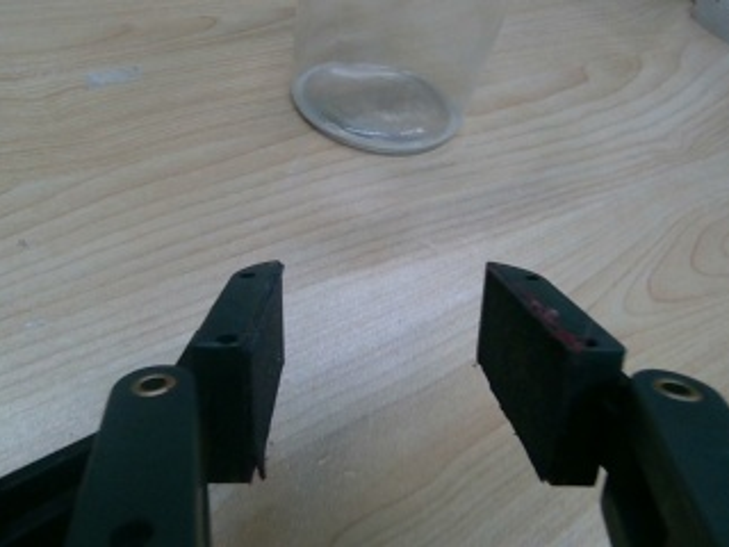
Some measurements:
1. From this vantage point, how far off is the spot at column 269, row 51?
9.3 inches.
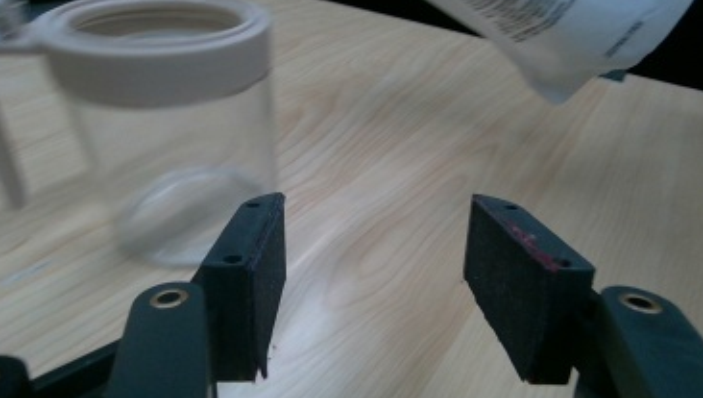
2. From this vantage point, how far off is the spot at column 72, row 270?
6.7 inches.
